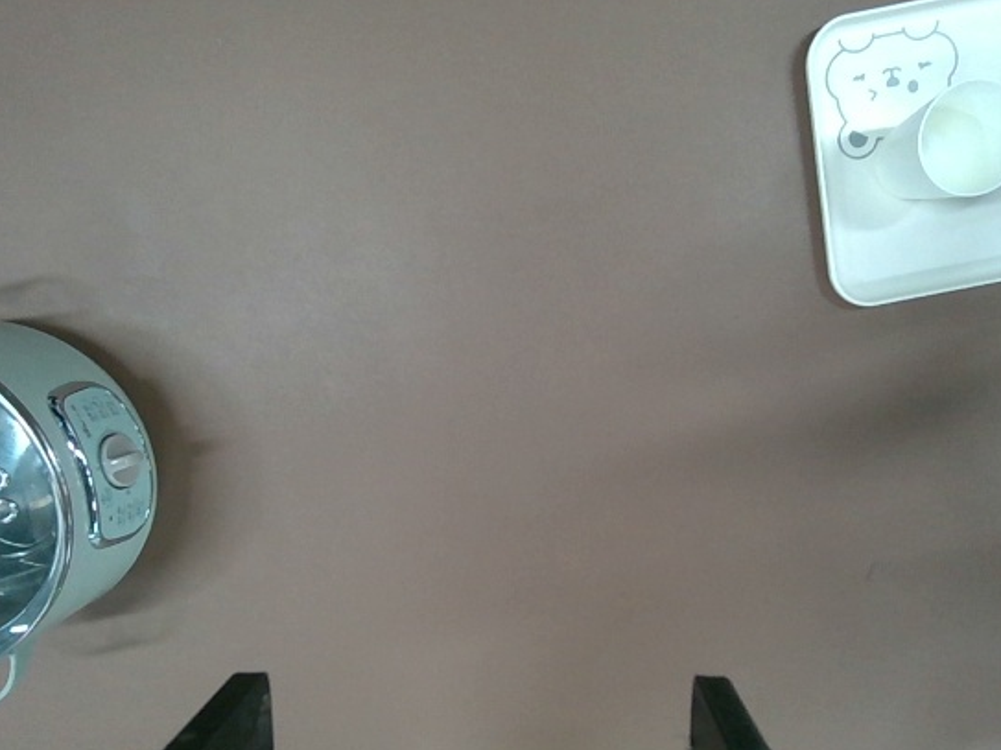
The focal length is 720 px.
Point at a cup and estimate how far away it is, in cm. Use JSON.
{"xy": [959, 146], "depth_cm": 53.5}
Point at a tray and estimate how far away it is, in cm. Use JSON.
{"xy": [878, 63], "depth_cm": 55.2}
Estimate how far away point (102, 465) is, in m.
0.502
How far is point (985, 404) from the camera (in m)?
0.605
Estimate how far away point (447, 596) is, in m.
0.633
